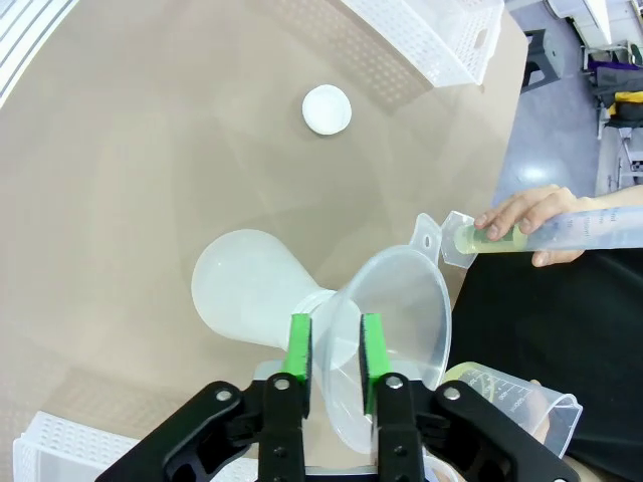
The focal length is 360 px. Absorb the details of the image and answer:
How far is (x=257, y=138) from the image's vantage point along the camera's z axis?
343 millimetres

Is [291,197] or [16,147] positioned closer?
[16,147]

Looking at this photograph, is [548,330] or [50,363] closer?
[50,363]

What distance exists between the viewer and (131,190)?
0.944 ft

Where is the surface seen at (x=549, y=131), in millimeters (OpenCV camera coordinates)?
(1691, -868, 2282)

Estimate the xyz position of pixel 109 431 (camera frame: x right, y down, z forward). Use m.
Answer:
(-0.212, 0.182, 0.282)

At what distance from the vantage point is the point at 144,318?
0.300 meters

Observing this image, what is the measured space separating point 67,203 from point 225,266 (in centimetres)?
16.0

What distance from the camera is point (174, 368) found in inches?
12.42

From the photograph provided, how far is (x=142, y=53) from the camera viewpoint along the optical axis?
10.91 inches

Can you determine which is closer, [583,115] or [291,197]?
[291,197]

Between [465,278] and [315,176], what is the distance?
0.963 feet

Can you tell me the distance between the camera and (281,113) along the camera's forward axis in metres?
0.353

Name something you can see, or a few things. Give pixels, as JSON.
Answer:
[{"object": "clear measuring beaker", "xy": [506, 401]}]

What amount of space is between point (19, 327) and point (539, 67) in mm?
2379

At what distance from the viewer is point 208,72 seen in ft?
1.023

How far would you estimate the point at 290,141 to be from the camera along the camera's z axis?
0.360 m

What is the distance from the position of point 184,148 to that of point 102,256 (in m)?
0.122
